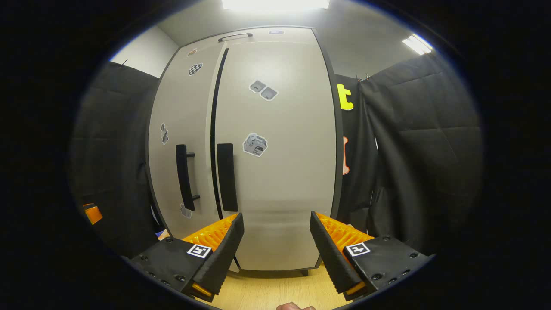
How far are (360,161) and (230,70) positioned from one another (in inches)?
41.24

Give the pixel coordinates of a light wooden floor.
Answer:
[266, 288]

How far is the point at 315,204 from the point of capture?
277 mm

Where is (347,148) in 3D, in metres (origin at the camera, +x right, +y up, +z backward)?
(0.531, 0.080, -0.930)

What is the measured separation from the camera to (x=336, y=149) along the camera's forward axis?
27.1 centimetres

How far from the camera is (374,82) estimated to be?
0.739 metres

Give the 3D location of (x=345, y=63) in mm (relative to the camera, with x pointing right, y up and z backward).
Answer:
(703, 1073, -936)

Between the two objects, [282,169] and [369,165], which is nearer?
[282,169]

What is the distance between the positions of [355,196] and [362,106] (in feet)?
2.761

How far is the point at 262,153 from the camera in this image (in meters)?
0.250

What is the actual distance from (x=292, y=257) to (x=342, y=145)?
0.358m

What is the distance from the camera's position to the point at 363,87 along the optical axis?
34.91 inches

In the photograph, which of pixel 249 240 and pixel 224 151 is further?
pixel 249 240

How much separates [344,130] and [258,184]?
0.909 metres

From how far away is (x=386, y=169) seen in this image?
29.01 inches

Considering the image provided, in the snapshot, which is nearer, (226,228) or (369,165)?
(226,228)

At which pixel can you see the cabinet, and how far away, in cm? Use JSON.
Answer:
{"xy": [280, 172], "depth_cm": 25.9}

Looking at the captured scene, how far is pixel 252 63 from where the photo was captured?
22.7cm

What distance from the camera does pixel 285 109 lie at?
249mm
